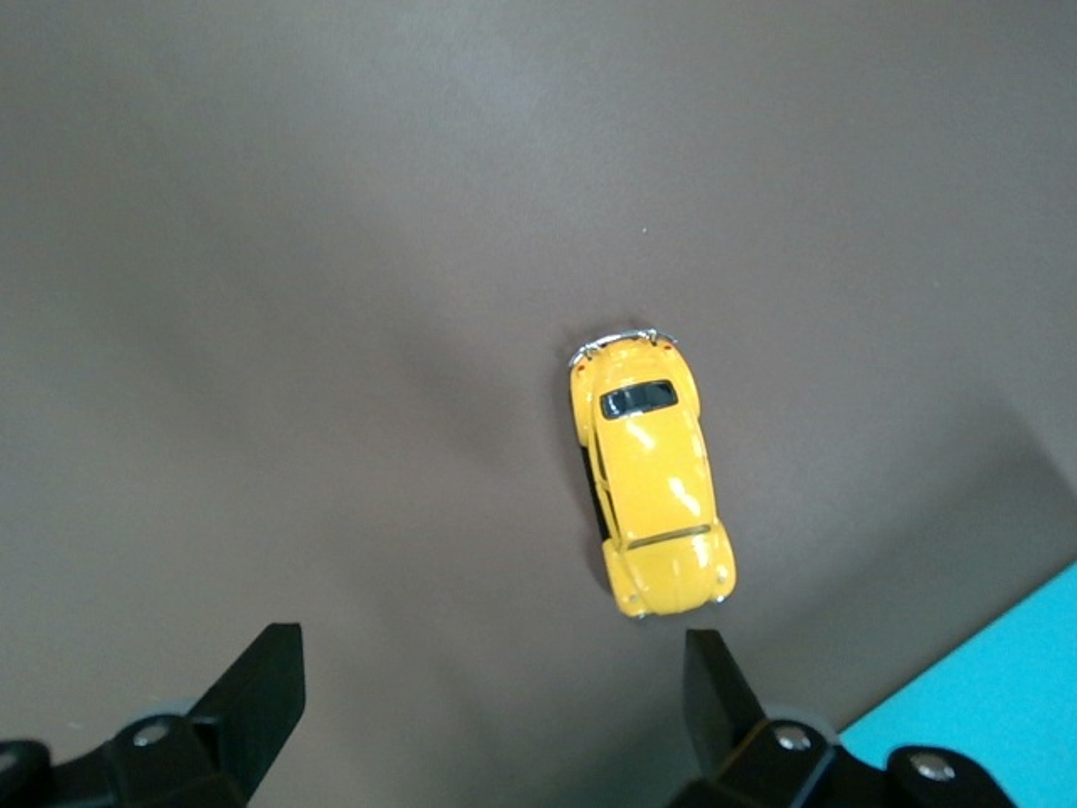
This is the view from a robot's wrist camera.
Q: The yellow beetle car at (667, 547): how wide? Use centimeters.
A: 4.3 cm
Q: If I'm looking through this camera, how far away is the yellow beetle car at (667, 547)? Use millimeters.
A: 236 mm
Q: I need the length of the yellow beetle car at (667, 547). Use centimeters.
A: 10.6 cm
